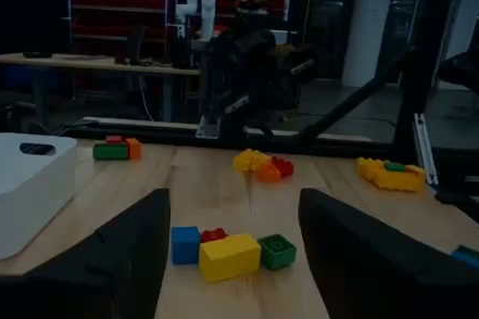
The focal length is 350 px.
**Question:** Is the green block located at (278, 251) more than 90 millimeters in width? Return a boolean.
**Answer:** False

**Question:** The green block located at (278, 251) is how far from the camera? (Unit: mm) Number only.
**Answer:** 384

